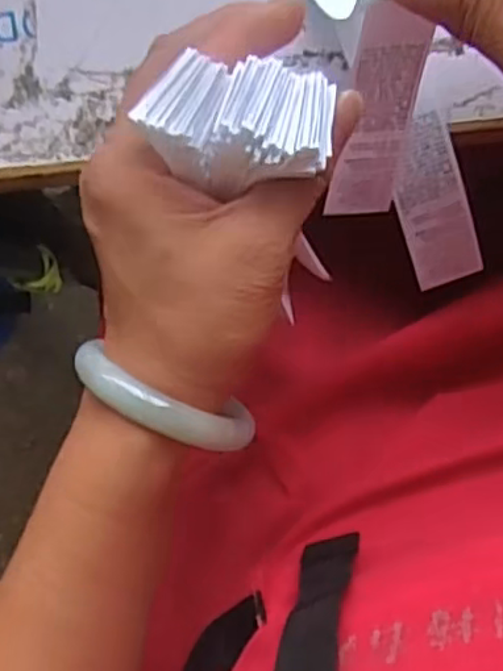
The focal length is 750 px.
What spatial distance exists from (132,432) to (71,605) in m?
0.071

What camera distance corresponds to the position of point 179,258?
237mm

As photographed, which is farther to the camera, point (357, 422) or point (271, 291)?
point (357, 422)

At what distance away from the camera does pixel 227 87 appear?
0.233m

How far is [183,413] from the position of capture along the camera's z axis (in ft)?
0.830

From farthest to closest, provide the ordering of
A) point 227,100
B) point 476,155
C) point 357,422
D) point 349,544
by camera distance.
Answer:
point 476,155, point 357,422, point 349,544, point 227,100

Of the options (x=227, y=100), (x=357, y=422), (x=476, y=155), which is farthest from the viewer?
(x=476, y=155)

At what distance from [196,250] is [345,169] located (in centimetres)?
10.5

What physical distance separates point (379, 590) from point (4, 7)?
0.287 m

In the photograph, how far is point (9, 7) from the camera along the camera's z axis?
33.5 centimetres

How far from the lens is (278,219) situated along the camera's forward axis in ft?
0.794

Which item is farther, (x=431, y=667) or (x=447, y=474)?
(x=447, y=474)

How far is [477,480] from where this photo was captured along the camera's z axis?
306mm

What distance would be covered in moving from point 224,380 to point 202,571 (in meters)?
0.138

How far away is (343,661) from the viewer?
0.254 metres

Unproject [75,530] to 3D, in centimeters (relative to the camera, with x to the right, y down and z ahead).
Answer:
(-6.2, 6.9, 26.5)

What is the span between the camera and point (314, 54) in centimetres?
32.5

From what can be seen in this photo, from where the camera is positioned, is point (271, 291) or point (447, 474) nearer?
point (271, 291)

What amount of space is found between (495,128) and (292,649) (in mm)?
225

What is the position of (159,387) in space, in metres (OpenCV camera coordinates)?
(-0.030, 0.017, 0.250)

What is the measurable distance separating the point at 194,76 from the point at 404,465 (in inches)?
7.35

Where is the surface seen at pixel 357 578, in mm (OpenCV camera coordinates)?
(41, 95, 286)

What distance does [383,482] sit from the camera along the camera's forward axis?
1.073 feet
